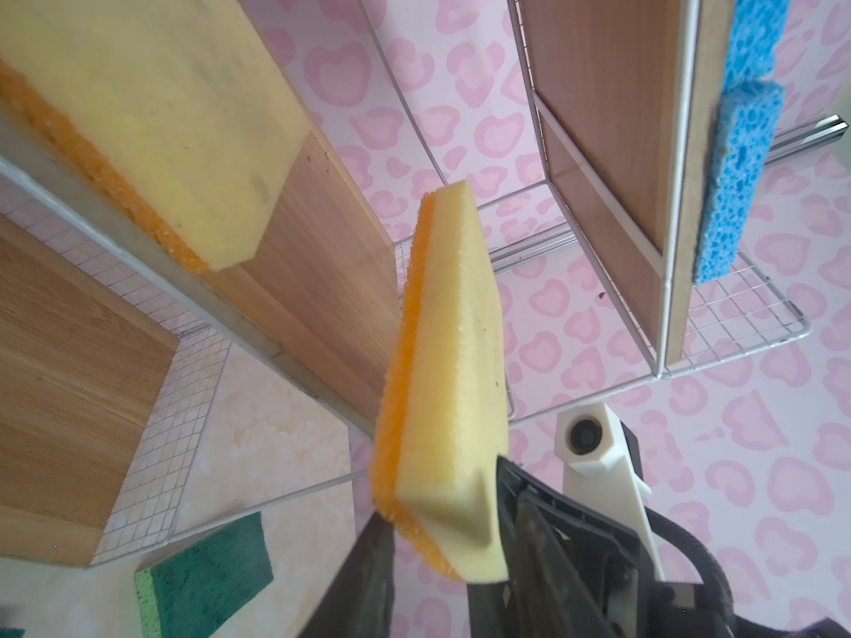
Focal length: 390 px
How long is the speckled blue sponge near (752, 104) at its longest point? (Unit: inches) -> Looks like 2.9 in.
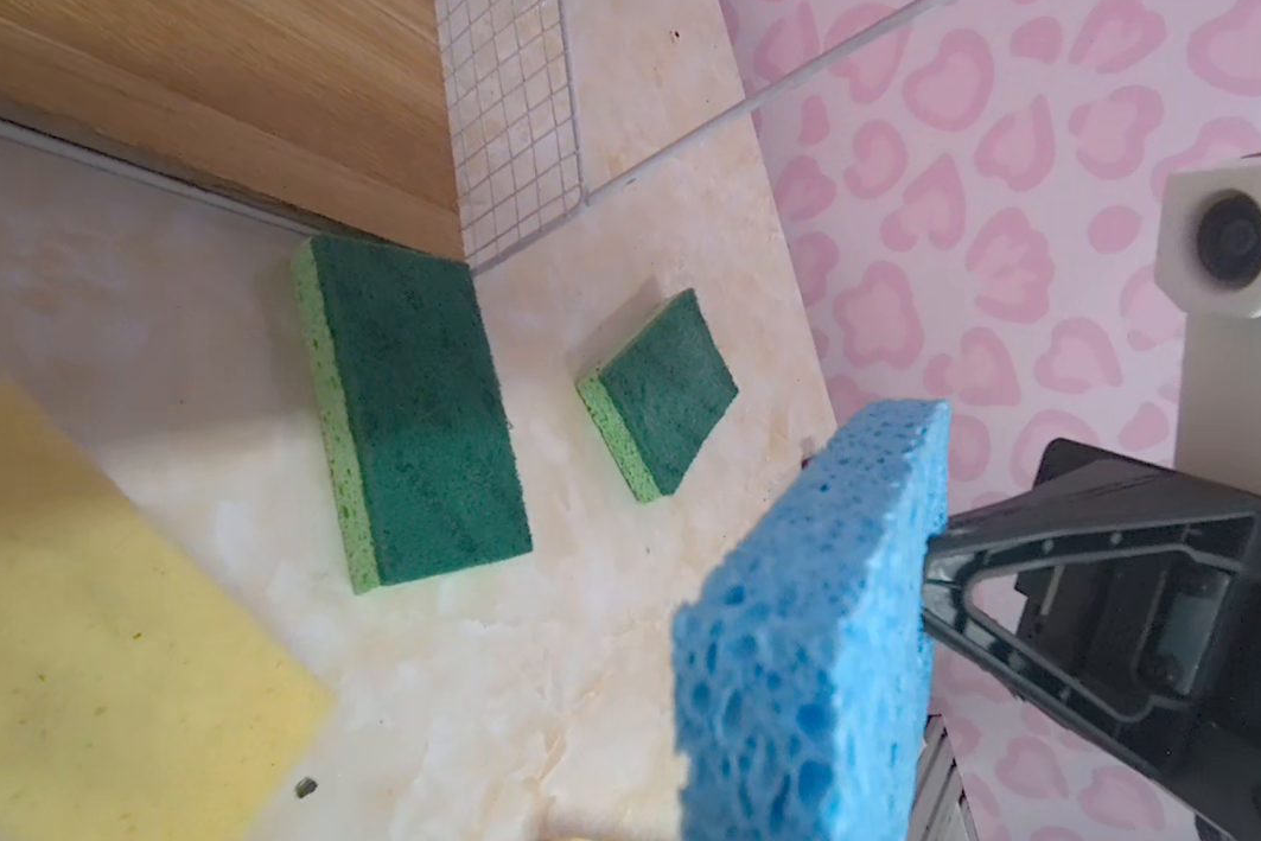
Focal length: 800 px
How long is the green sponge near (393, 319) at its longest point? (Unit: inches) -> Looks like 4.5 in.
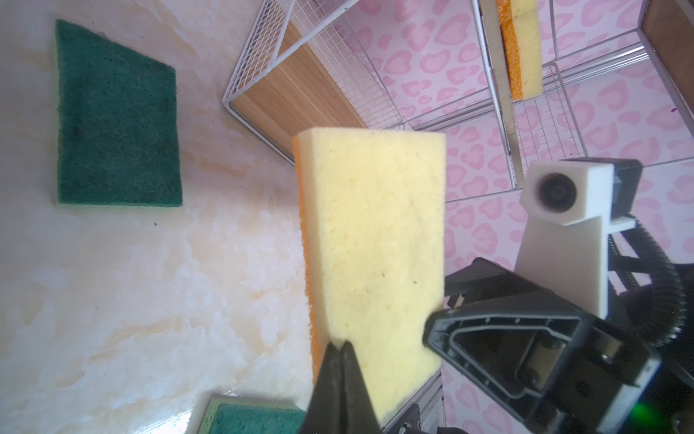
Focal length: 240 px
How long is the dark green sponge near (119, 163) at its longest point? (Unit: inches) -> Looks like 4.5 in.
